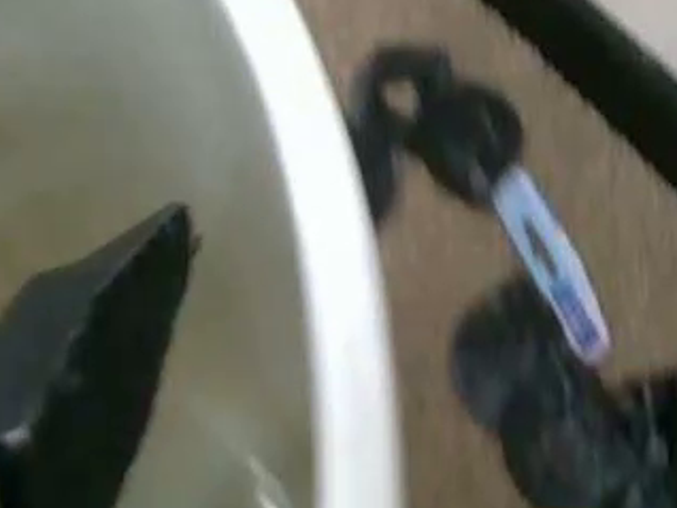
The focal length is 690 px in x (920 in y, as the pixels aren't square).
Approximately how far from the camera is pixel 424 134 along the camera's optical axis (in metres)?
0.405

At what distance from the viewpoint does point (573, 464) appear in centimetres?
33.8

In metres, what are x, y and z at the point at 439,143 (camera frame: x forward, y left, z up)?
(0.401, -0.059, 0.049)

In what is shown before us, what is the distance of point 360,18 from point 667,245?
209mm

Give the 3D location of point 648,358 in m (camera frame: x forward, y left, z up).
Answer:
(0.343, -0.158, -0.040)

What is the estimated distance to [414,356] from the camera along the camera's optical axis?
371 mm

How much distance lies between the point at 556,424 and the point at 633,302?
0.208 ft

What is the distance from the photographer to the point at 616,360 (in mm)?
347

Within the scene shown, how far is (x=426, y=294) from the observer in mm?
379

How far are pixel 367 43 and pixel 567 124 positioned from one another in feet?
0.419

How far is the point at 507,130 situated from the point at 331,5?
0.131 m

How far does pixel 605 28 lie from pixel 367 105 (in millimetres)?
142

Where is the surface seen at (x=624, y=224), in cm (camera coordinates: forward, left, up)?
(36.4, -15.5, 1.2)

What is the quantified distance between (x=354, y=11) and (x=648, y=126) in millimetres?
186

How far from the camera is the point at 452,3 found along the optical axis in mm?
422

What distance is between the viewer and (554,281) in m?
0.366

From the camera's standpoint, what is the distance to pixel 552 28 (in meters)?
0.378

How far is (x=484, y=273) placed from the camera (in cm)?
37.6
